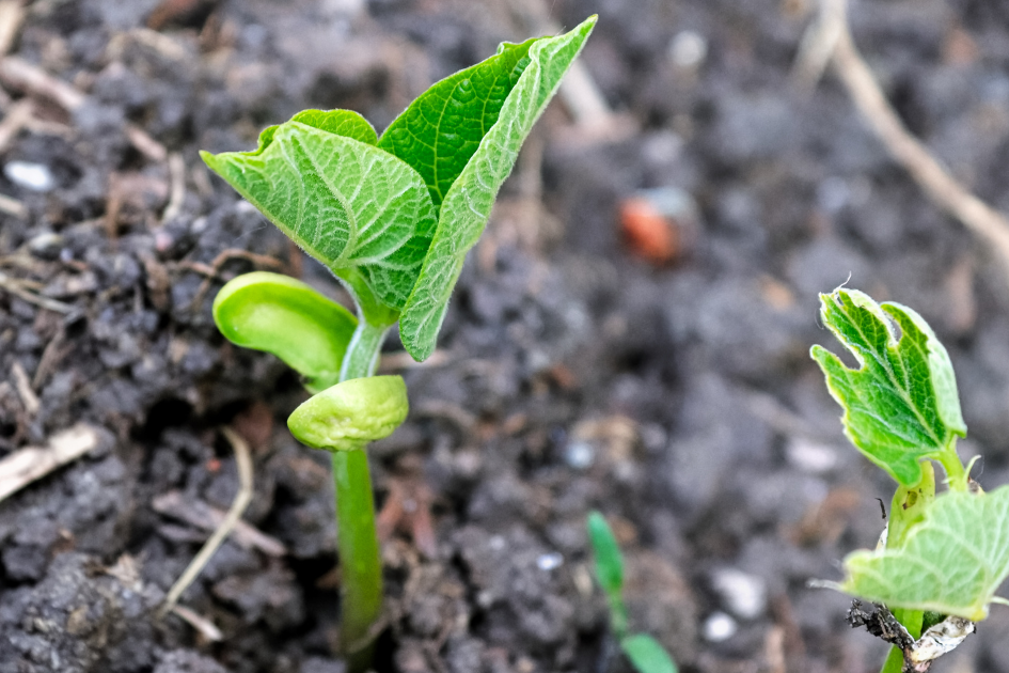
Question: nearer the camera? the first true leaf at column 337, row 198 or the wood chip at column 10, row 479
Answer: The first true leaf

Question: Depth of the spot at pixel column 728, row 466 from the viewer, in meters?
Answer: About 0.264 meters

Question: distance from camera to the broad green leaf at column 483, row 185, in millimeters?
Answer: About 144 millimeters

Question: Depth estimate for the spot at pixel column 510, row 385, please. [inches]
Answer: About 9.6 inches

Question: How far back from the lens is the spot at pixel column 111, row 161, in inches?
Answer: About 8.9 inches

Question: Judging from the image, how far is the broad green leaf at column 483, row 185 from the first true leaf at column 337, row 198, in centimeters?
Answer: About 1.7 centimeters

